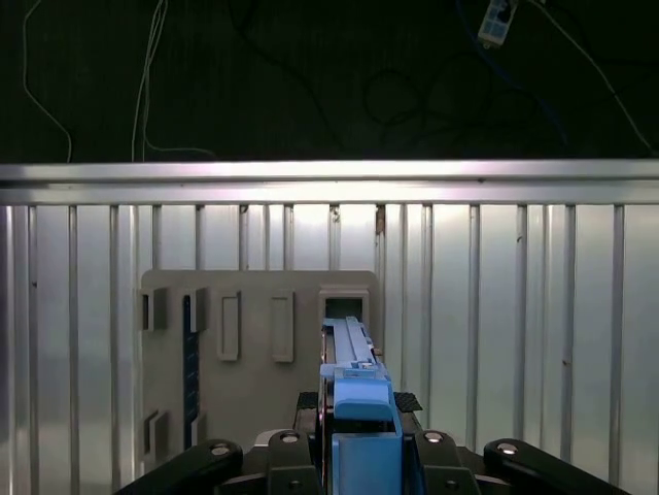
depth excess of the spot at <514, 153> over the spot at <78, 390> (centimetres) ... 77.7
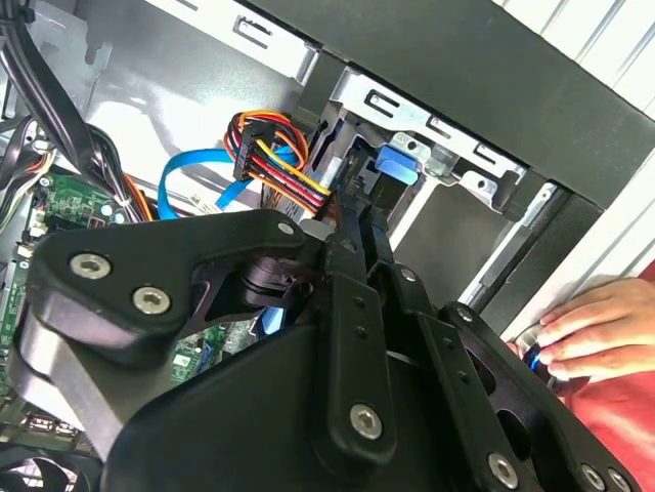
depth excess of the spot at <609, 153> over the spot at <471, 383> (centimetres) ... 6.6
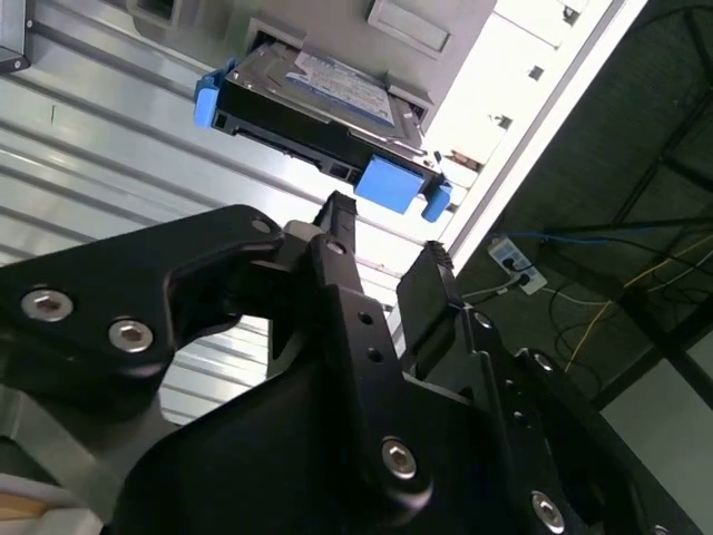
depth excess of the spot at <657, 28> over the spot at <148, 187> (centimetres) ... 67.6
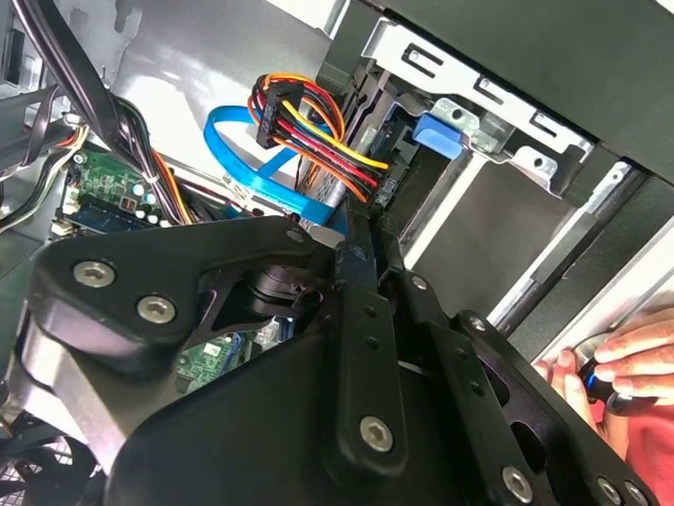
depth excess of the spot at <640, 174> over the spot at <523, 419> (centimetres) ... 3.9
